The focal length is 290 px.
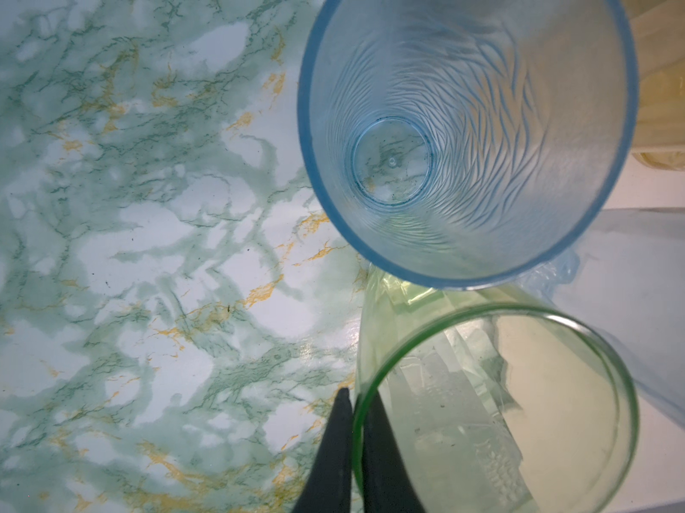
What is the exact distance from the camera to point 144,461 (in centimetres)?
26.1

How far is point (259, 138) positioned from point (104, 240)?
136 millimetres

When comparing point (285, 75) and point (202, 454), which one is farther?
point (202, 454)

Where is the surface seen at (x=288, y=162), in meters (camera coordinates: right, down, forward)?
(-0.038, -0.064, 0.205)

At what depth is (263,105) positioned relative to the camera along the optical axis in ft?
0.647

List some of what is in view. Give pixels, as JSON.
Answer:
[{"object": "green tumbler", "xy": [505, 422]}]

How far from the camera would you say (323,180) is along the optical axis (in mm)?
72

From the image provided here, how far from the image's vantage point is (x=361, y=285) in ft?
0.731

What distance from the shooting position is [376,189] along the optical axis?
8.15 inches

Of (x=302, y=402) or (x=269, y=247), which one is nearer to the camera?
(x=269, y=247)

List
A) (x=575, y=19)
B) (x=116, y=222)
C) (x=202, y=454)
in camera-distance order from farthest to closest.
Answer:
1. (x=202, y=454)
2. (x=116, y=222)
3. (x=575, y=19)

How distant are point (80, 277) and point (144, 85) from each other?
14.2 cm

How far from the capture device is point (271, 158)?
20.5 centimetres

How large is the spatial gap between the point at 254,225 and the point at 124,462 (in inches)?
8.74

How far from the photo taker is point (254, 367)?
24.0 cm

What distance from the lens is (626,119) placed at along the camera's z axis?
6.4 centimetres

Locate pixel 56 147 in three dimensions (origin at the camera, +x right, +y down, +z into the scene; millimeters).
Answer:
(-200, -72, 208)

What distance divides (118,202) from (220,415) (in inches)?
6.87
